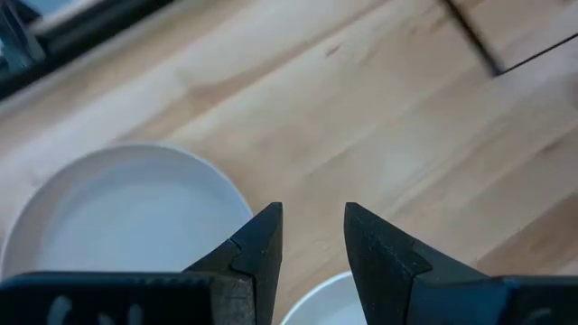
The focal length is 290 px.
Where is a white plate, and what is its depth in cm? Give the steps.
Location: (139, 208)
Opposite edges: (21, 212), (246, 204)
Size in pixels = sqrt((246 - 21)**2 + (212 - 204)**2) = 225 px
Real size ~ 17.6 cm
Distance from the camera = focal length * real size / size in pixels = 290 * 17.6 / 225 = 22.7 cm
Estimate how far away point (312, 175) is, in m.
0.240
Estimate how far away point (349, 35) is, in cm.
25.1
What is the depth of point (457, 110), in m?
0.250
